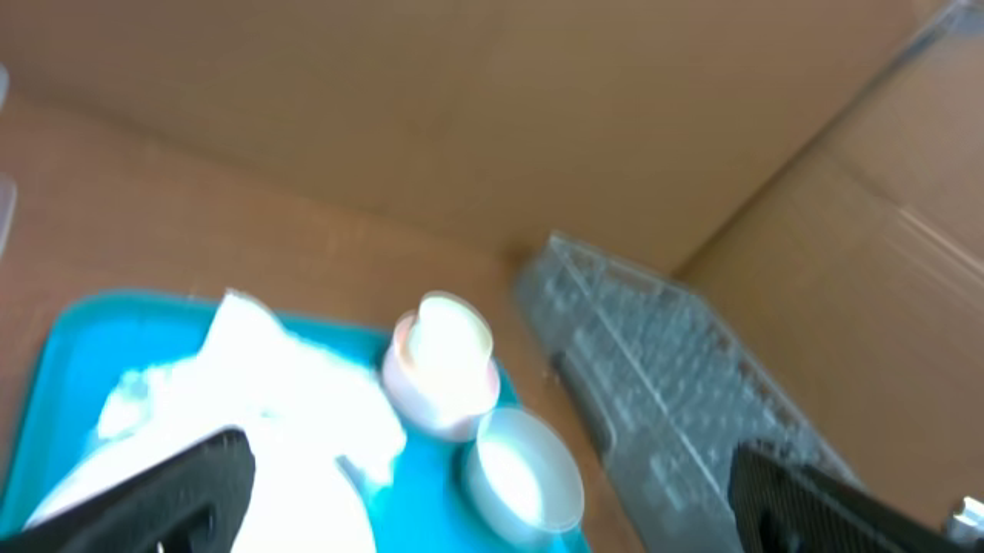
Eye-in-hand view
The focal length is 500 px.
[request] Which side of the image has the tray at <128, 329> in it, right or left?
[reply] left
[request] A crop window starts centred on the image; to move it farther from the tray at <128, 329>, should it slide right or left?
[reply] right
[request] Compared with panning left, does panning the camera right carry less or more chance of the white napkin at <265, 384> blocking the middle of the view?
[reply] less
